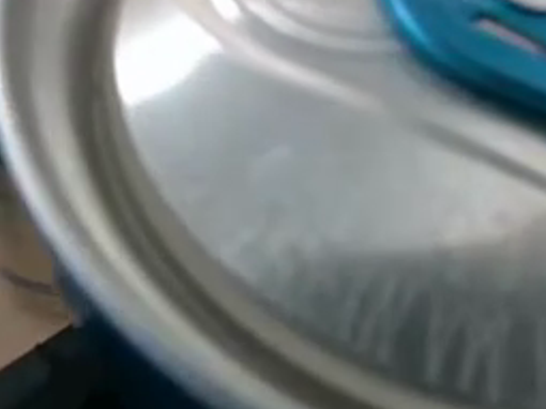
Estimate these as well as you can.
line length pixel (x=67, y=388) to pixel (x=16, y=281) (cm) ... 11.4
closer one (pixel (x=46, y=288), pixel (x=527, y=292)) ... pixel (x=527, y=292)
far object pixel (x=16, y=281) vs pixel (x=219, y=290) ... pixel (x=16, y=281)
pixel (x=1, y=206) z distance from camera (cm) ... 14.5
line length pixel (x=1, y=206) to pixel (x=527, y=292) (cm) ... 11.2
